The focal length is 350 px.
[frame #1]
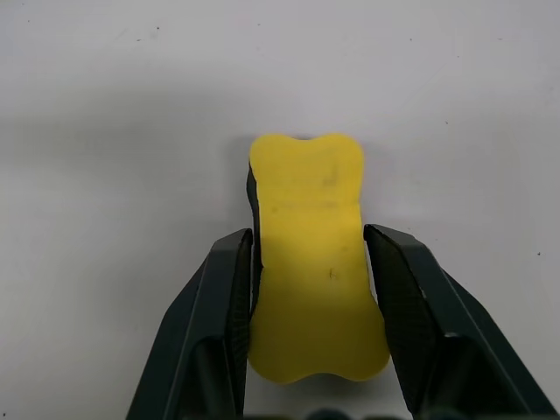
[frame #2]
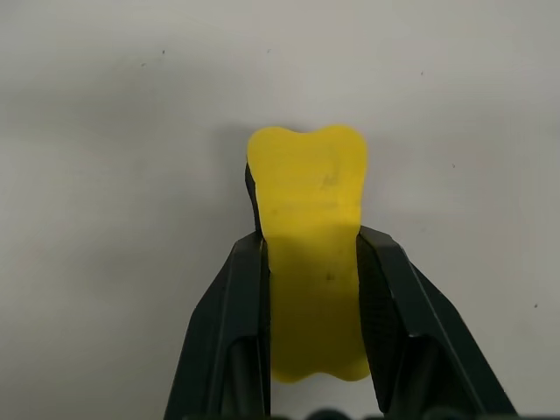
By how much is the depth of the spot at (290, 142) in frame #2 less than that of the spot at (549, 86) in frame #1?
4 cm
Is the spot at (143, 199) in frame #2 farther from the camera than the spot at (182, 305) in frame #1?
Yes
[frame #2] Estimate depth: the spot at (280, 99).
11 cm
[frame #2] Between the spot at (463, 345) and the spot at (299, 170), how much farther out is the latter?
3 cm
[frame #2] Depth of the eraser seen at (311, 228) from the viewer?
9 cm
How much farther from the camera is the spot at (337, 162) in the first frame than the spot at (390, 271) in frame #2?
3 cm
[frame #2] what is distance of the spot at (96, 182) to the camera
10 cm
